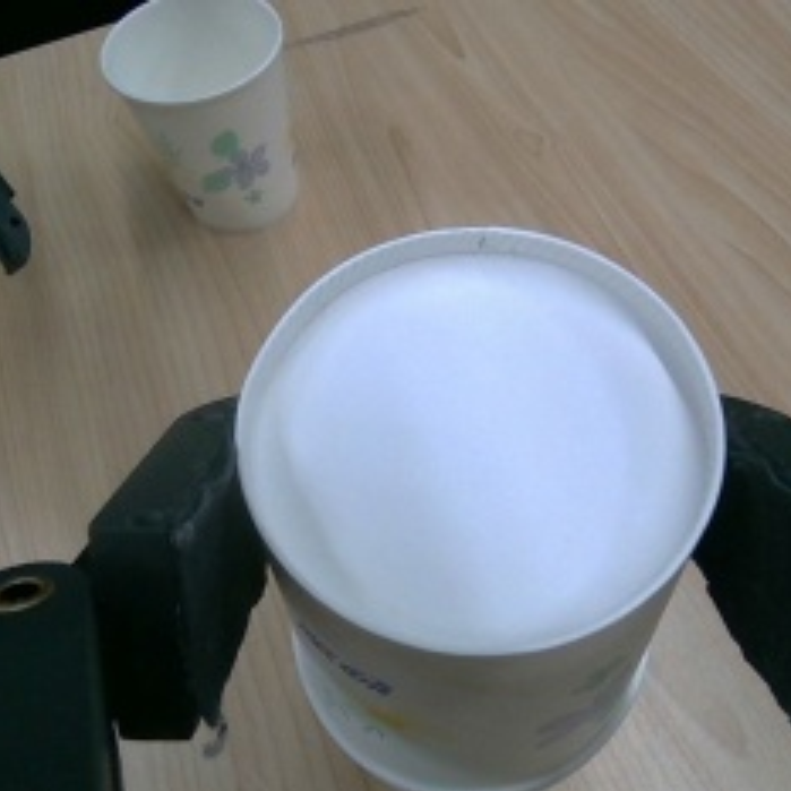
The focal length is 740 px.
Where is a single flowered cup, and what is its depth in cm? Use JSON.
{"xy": [201, 106], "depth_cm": 27.4}
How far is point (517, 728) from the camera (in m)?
0.087
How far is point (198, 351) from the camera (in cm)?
31.2
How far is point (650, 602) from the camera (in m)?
0.075
